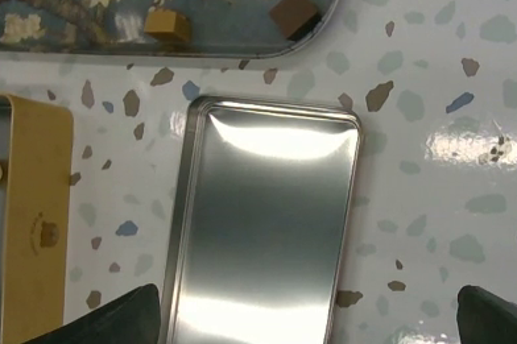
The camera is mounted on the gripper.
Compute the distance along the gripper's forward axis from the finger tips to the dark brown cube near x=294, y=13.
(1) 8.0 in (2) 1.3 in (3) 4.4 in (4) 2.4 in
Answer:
(1)
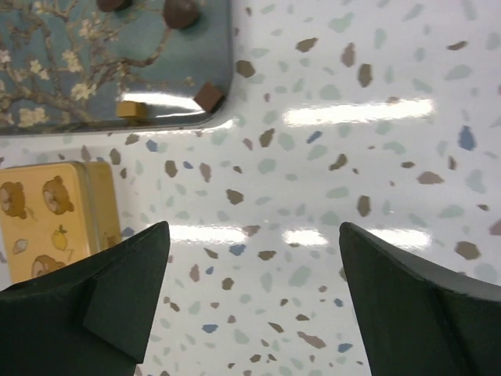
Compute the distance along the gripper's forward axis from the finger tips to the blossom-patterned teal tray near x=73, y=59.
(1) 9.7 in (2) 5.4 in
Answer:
(1)
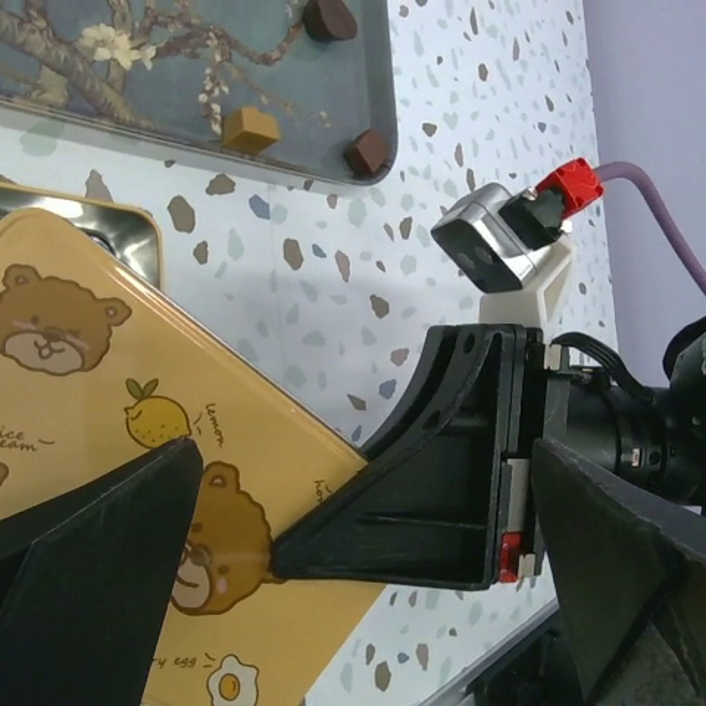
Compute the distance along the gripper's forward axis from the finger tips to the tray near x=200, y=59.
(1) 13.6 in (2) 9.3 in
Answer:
(2)
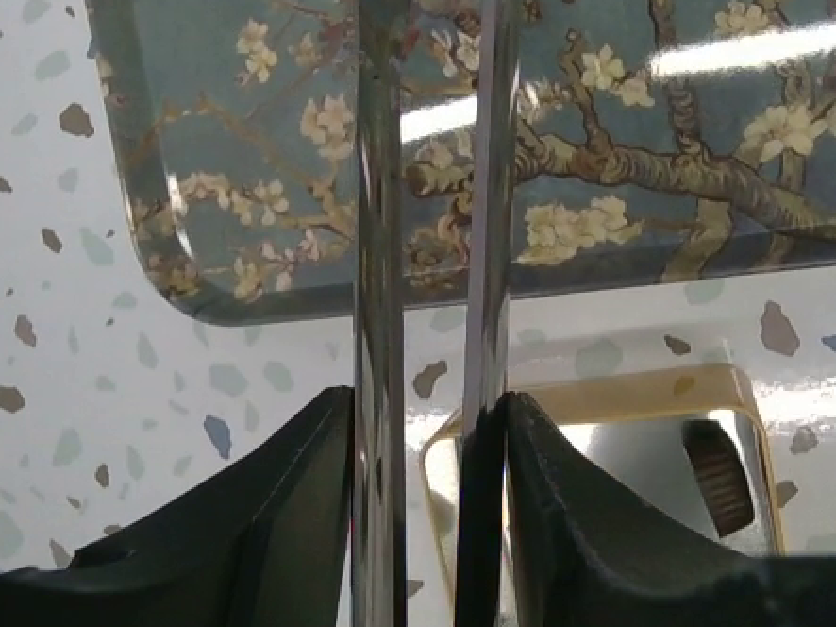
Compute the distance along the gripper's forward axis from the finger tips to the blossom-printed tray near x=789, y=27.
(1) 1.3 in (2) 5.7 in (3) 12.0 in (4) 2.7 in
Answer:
(2)
